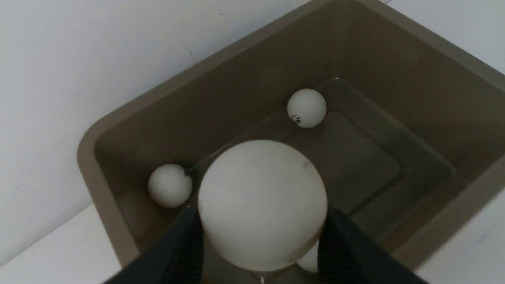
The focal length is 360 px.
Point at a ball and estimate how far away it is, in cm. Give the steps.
Position in the image: (307, 103)
Opposite edges: (287, 108), (326, 108)
Size in pixels = 326 - 287 = 39 px
Actual size: about 3.9 cm
Distance = focal length * actual size / size in pixels = 360 * 3.9 / 39 = 36.0 cm
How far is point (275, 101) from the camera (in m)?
0.389
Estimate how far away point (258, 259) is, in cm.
10.4
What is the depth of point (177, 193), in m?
0.310
